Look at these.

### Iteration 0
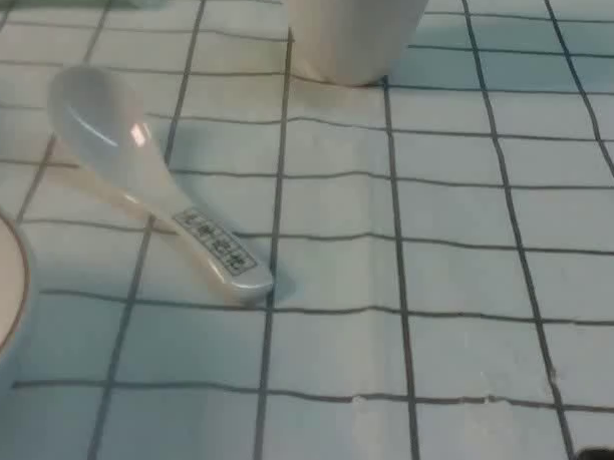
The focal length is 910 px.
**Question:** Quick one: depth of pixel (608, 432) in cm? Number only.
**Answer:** 27.1


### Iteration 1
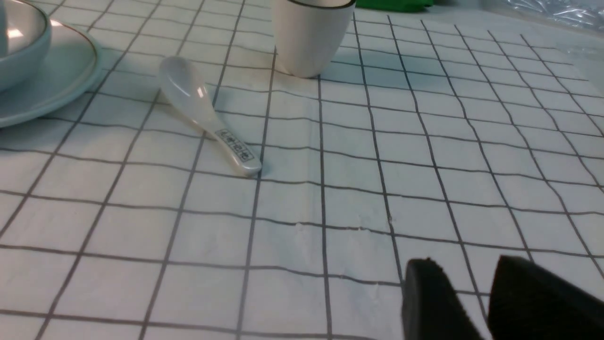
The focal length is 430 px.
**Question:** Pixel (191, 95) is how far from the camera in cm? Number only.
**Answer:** 35.0

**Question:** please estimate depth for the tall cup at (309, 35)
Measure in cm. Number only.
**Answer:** 37.9

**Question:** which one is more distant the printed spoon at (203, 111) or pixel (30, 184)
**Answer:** printed spoon at (203, 111)

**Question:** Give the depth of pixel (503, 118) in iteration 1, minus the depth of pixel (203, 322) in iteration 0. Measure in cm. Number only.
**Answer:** 11.2

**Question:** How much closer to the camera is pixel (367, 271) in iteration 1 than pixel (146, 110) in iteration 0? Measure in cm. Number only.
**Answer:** 14.6

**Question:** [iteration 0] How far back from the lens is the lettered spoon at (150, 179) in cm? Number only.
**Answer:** 35.5

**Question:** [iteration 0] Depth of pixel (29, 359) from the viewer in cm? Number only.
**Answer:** 29.1

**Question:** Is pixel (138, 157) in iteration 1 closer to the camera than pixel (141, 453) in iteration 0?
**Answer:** No.

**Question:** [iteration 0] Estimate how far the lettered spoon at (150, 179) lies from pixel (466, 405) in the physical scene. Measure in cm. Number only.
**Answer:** 15.2

